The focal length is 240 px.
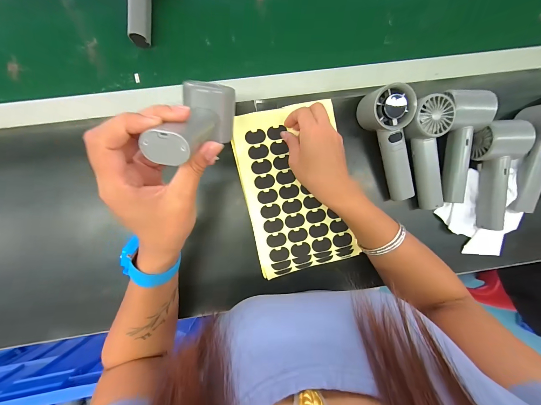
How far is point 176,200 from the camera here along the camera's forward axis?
190 millimetres

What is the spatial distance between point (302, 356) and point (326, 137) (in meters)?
0.225

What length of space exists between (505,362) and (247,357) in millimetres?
238

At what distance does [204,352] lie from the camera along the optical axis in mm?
205

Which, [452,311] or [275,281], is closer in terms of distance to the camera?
[452,311]

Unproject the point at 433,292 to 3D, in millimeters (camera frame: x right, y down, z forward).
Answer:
(196, 108, 290)

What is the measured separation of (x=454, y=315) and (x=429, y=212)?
16.1 centimetres

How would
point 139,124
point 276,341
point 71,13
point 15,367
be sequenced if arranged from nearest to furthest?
point 139,124
point 276,341
point 71,13
point 15,367

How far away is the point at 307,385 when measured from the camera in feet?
0.579

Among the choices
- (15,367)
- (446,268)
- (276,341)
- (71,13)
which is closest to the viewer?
(276,341)

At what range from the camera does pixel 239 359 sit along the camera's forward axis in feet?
0.639

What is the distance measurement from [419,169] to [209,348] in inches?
13.88

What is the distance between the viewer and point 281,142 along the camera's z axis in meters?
0.352

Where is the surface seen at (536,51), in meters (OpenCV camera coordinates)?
(0.405, -0.230, 0.367)

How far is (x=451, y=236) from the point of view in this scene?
0.378m

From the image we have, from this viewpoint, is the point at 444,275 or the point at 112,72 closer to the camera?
the point at 444,275

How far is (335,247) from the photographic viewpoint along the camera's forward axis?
36.2cm

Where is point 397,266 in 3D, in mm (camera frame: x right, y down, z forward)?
(168, 85, 320)

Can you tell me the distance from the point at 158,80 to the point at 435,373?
43.9cm

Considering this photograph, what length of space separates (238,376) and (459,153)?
387mm

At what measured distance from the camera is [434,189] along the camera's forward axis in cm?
34.9

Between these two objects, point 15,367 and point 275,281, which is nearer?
point 275,281

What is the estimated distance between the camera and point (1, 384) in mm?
500
